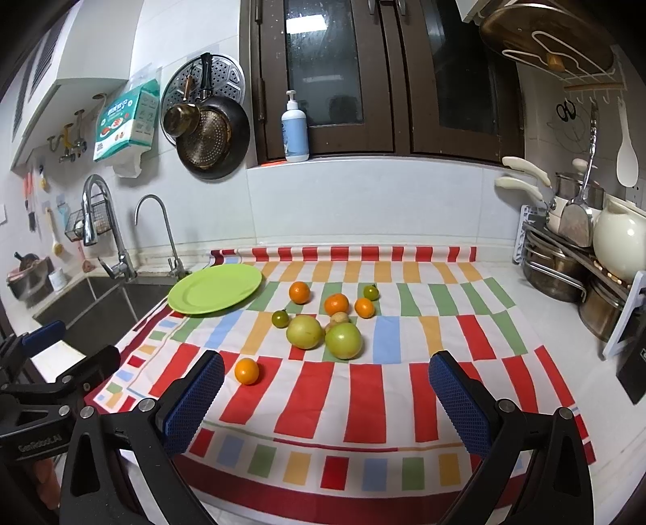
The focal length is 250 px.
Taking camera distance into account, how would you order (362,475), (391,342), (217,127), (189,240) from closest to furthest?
(362,475) < (391,342) < (217,127) < (189,240)

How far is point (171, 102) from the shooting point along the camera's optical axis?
1.553ft

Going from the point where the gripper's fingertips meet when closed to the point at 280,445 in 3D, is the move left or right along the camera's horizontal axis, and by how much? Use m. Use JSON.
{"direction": "left", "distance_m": 0.050}

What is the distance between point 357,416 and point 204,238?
0.65 metres

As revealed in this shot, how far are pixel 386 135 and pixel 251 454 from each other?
2.236 feet

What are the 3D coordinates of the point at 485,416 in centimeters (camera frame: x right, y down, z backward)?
(5.1, 4.4, -5.9)

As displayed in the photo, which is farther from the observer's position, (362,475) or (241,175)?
(241,175)

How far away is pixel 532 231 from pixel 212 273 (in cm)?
80.0

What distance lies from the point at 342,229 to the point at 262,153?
309 millimetres

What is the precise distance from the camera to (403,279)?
1.699ft

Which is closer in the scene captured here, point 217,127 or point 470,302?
point 470,302

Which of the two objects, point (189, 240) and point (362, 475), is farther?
point (189, 240)

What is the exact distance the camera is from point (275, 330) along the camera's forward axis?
392mm

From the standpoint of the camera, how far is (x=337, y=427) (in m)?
0.23

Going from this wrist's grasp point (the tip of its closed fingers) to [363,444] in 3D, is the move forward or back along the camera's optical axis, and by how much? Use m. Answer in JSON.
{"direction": "forward", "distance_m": 0.082}

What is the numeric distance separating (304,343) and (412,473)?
219 millimetres

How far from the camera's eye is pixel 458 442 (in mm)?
192

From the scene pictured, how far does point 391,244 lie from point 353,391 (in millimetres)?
407

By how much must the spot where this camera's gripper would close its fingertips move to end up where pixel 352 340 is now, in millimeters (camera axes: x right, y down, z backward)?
(32, 44, -183)

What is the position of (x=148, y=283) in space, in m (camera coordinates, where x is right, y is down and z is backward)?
(-0.557, 0.018, -0.633)

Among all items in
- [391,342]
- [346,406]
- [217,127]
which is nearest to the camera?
[346,406]

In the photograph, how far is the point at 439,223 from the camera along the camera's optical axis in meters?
0.56

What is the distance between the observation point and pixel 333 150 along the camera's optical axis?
582 millimetres

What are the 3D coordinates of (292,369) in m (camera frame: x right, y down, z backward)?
(-0.046, 0.123, -0.316)

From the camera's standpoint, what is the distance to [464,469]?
16.1 centimetres

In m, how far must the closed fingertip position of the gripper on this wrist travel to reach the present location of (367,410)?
0.17

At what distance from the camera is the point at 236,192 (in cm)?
59.8
